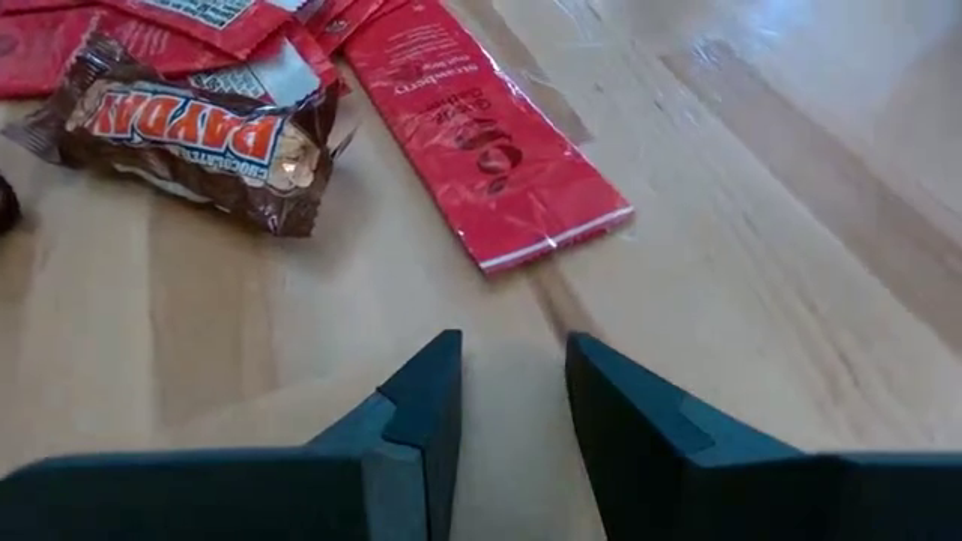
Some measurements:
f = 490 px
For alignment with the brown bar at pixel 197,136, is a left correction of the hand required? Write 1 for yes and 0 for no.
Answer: 1
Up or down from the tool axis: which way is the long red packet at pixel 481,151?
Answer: up
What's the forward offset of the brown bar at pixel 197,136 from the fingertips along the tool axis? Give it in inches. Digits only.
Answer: 1.1
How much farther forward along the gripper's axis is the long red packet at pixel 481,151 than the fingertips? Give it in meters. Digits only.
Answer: 0.054
